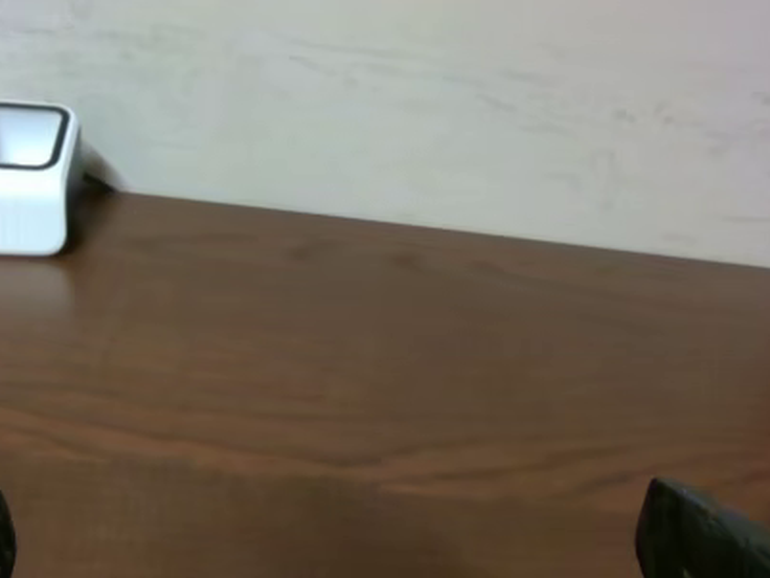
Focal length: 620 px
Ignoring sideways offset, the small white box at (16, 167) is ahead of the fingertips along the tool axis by 0.39m.
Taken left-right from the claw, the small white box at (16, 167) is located 0.22m left.
